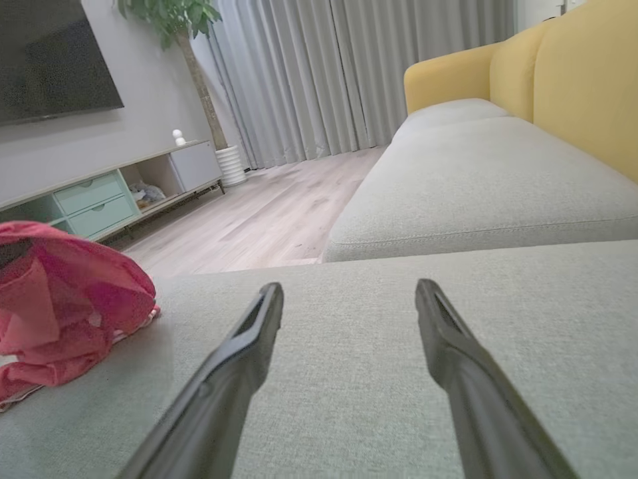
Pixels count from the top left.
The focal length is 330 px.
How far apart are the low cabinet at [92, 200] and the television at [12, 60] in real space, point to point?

About 0.88 m

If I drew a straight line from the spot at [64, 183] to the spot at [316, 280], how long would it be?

About 2.11 m

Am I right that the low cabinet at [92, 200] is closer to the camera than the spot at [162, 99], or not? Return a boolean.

True

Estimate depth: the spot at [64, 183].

About 1.93 m

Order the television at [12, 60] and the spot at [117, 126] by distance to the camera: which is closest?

The television at [12, 60]

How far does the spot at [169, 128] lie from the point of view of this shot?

About 3.14 m

